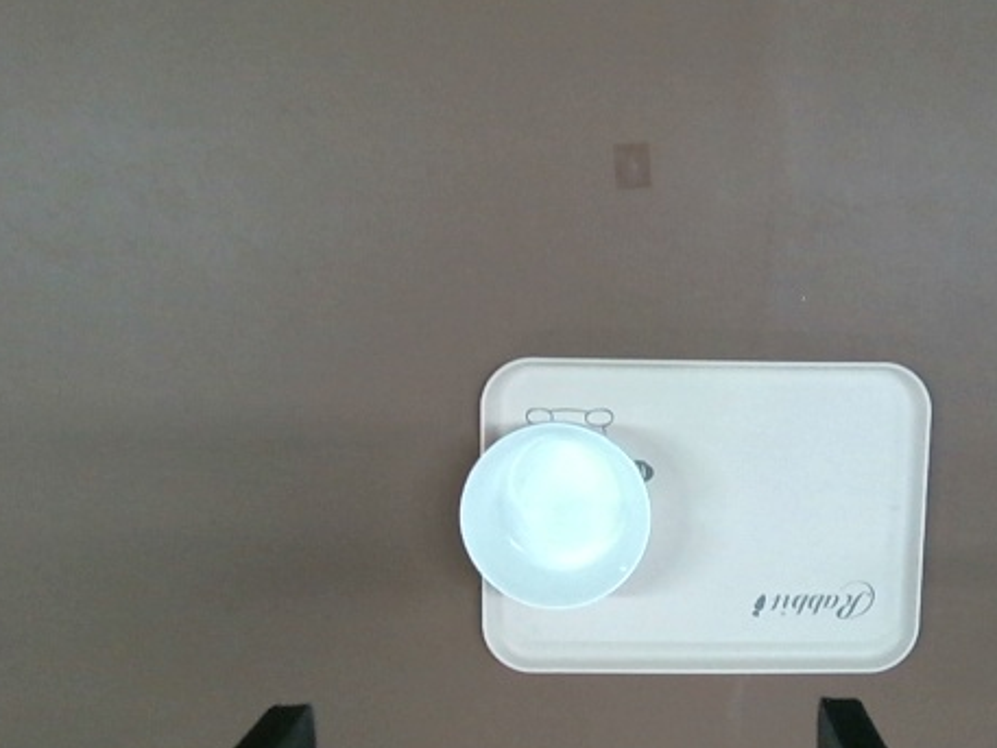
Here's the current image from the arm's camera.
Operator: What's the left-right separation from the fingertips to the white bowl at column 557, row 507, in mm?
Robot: Left: 35 millimetres.
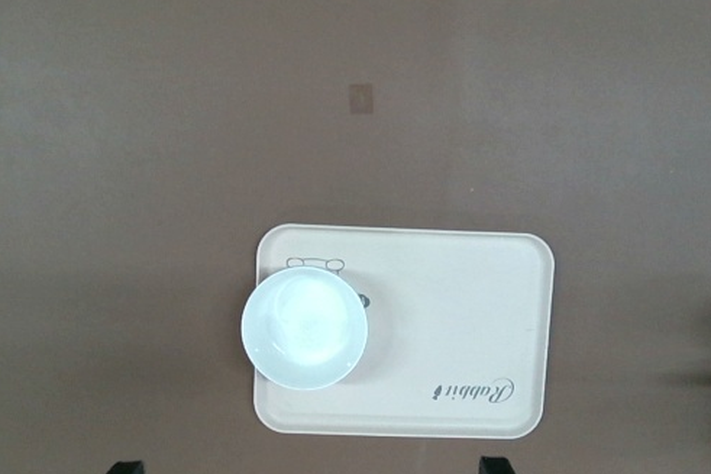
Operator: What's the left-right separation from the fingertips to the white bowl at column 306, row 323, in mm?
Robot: Left: 35 millimetres.
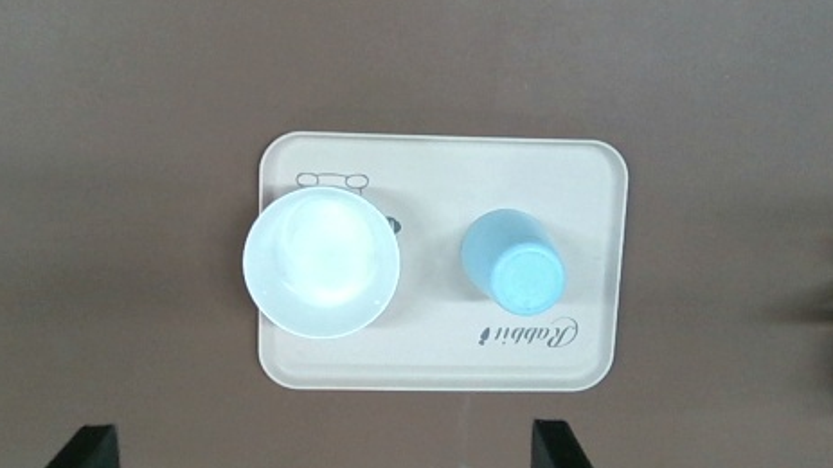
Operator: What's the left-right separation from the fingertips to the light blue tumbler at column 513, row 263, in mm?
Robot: Right: 113 millimetres.
